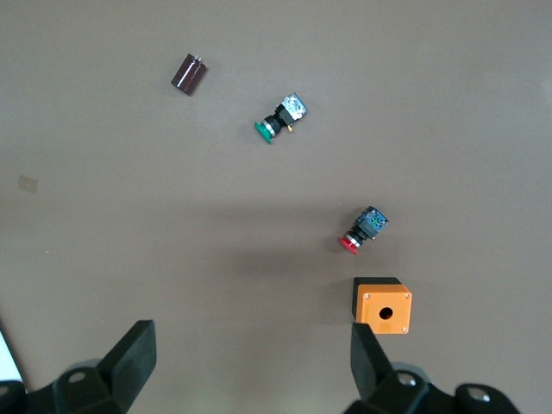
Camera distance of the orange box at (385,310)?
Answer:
542 millimetres
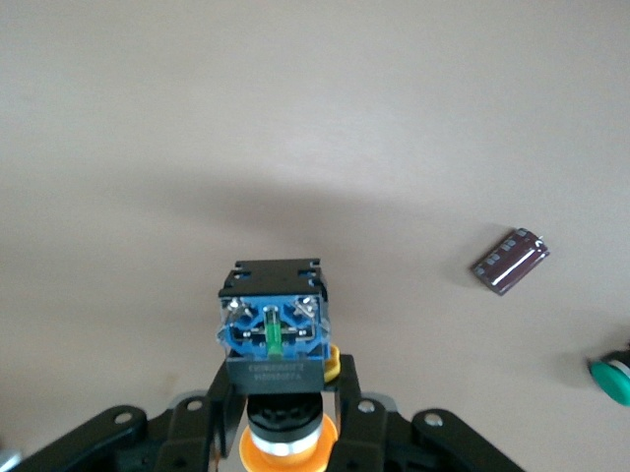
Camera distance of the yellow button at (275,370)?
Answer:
129 millimetres
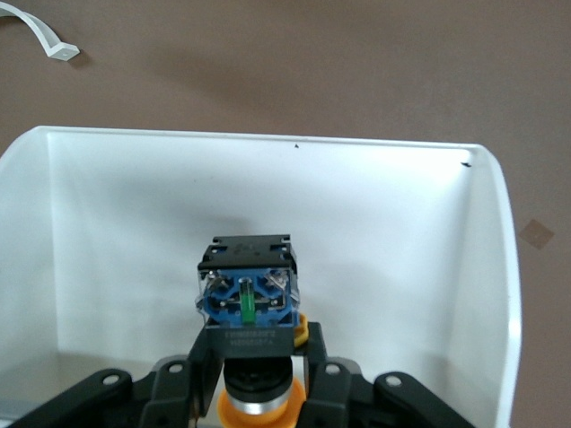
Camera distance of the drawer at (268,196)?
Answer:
218 millimetres
